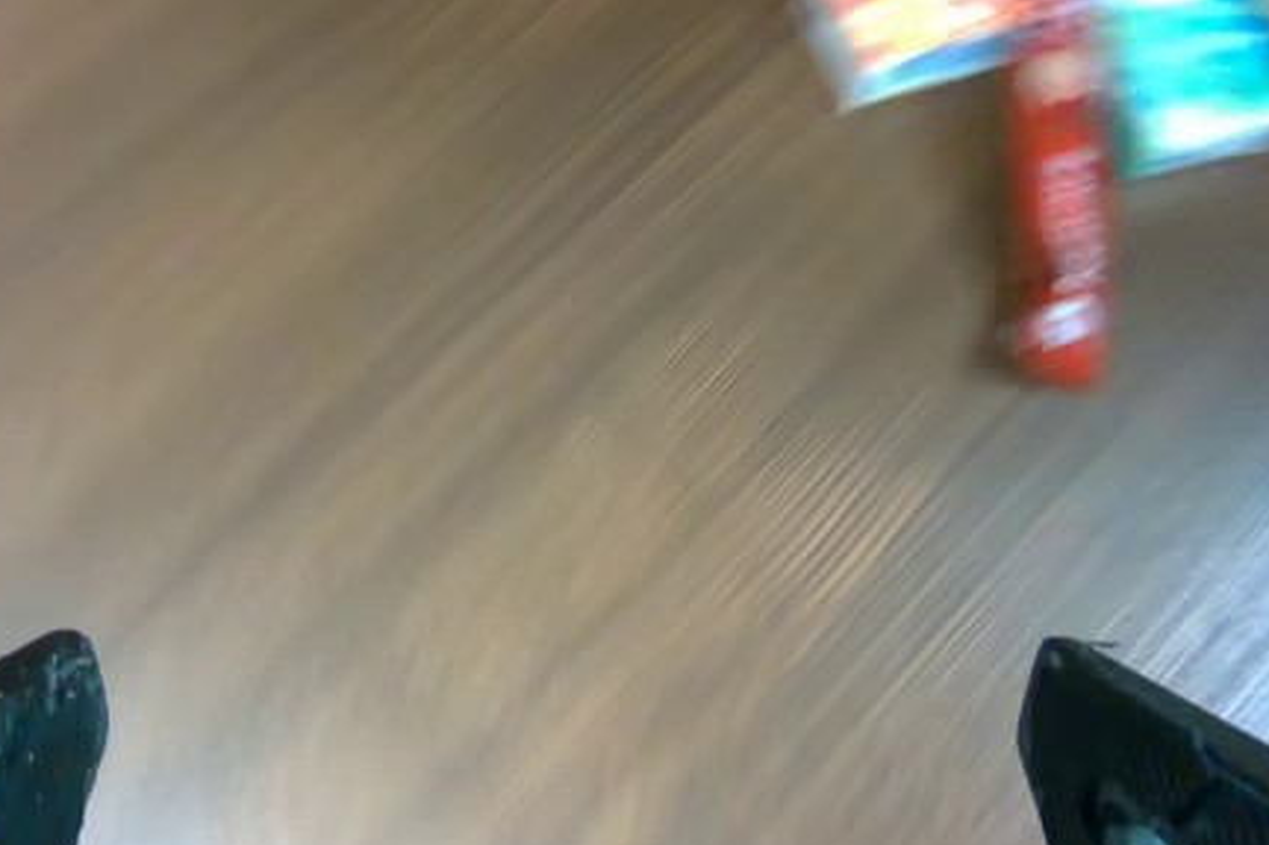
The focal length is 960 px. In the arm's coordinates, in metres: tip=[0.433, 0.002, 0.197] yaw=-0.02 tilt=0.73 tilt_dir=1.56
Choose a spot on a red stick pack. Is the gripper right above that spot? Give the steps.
Red stick pack: at (1058, 154)
Spot straight below the gripper: (569, 647)
Offset right in the picture ≈ 0.161 m
Offset up in the picture ≈ 0.157 m
Picture right, in the arm's axes = (cos(yaw), sin(yaw)) = (cos(-0.02), sin(-0.02)) = (1.000, -0.020)
Picture up, in the arm's axes = (-sin(yaw), cos(yaw)) = (0.020, 1.000)
Move = offset right × picture right + offset up × picture up = 0.161 × (1.000, -0.020) + 0.157 × (0.020, 1.000) = (0.164, 0.154) m
New position = tip + move = (0.433, 0.002) + (0.164, 0.154) = (0.597, 0.156) m
Length of the move = √(0.164² + 0.154²) = 0.225 m
Lined up (within 0.02 m)? 0.225 ≥ 0.02, so no
